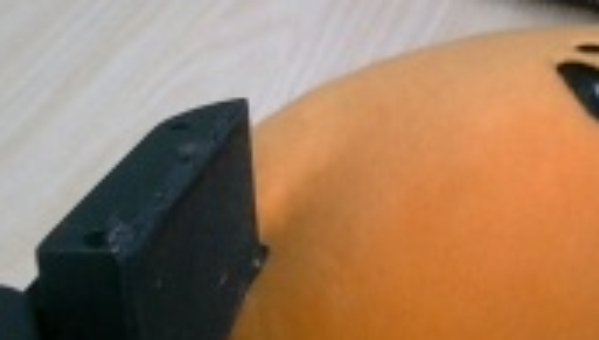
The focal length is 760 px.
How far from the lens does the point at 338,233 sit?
10.1 centimetres

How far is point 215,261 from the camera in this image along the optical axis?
0.09 m

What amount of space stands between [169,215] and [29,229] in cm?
16.4

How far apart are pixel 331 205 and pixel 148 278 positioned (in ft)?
0.12

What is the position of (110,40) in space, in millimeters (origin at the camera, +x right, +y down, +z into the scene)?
(-63, -45, 273)

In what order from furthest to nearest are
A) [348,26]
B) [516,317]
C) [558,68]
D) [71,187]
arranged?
1. [348,26]
2. [71,187]
3. [558,68]
4. [516,317]

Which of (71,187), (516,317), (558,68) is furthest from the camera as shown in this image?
(71,187)

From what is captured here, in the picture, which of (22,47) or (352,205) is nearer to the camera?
(352,205)

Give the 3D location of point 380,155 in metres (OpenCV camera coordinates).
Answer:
(0.012, -0.002, 0.109)

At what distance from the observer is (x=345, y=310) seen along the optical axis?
0.10m

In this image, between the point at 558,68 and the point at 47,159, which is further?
the point at 47,159

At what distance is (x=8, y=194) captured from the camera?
239mm

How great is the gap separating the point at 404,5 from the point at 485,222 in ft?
0.59

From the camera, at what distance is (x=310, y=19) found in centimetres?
26.4

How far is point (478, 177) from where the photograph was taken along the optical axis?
100mm

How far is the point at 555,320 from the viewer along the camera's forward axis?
8.9cm

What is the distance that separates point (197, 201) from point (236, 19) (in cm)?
19.2

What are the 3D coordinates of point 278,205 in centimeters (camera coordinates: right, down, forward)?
(-0.3, 0.5, 11.5)

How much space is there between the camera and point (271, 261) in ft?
0.35

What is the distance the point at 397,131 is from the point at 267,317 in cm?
3.2

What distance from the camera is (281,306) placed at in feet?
0.33

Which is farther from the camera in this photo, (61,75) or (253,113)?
(61,75)
